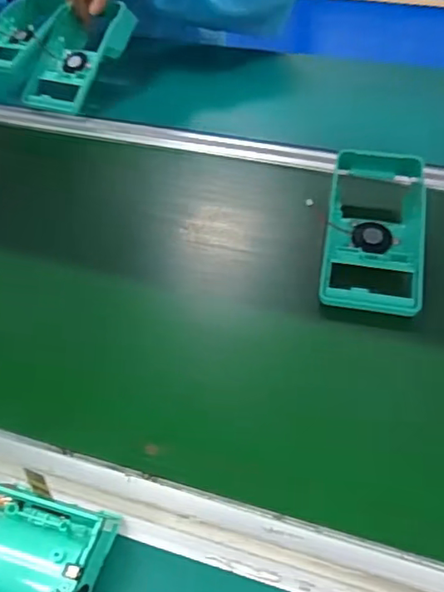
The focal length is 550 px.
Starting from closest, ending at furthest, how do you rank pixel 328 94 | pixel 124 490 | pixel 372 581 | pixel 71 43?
pixel 372 581 → pixel 124 490 → pixel 71 43 → pixel 328 94

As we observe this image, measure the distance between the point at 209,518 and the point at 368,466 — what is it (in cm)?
65.2

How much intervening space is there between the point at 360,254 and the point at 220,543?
0.28m

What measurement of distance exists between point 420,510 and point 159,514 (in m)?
0.66

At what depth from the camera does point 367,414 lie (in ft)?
3.02

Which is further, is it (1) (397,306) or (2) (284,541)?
(1) (397,306)

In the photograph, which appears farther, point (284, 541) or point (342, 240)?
point (342, 240)

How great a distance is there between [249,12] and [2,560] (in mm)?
768

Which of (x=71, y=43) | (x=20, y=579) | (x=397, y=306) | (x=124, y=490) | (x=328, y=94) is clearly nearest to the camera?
(x=20, y=579)

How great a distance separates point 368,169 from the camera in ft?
1.89

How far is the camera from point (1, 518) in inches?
10.71

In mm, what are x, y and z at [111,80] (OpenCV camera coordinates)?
(-159, -306, 802)

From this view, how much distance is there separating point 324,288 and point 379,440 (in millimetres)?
532

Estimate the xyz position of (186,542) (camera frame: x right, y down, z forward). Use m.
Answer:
(-0.020, 0.140, 0.304)

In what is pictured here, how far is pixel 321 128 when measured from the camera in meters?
0.88

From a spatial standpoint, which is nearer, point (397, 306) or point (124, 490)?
point (124, 490)

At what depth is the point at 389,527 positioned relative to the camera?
85.9 cm

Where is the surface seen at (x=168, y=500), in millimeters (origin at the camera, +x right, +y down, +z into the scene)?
(-32, 123, 322)

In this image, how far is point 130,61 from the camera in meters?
0.83

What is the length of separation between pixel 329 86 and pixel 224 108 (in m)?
0.16

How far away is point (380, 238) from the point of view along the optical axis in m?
0.50

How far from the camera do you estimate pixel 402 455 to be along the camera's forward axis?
87.0 centimetres

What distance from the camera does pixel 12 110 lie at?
70.4 cm
